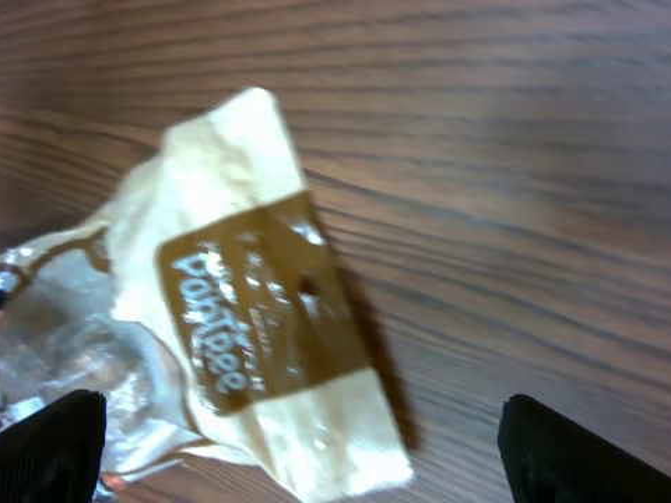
the point at (540, 478) z-depth = 8 cm.
viewer distance to the point at (568, 254) = 14 cm.
the point at (154, 180) z distance from camera = 18 cm.
depth reading for the point at (141, 465) = 22 cm.
the point at (118, 161) distance from lens = 21 cm.
real distance the point at (568, 254) to the point at (118, 161) = 19 cm.
